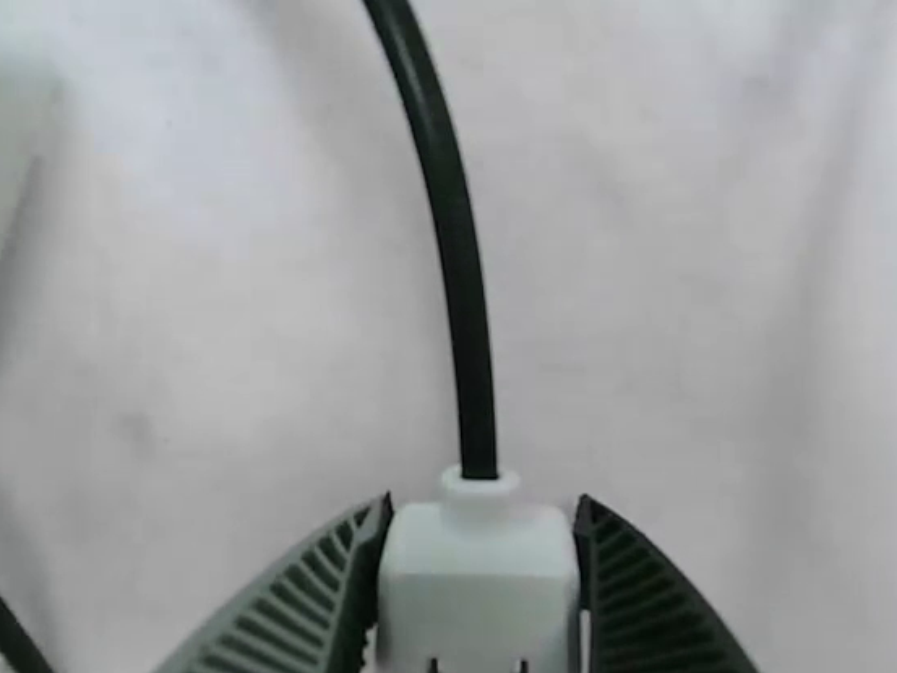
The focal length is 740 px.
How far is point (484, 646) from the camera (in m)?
0.101
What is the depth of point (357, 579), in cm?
10.4
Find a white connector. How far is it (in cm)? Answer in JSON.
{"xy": [480, 576], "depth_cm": 9.9}
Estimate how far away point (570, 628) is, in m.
0.100
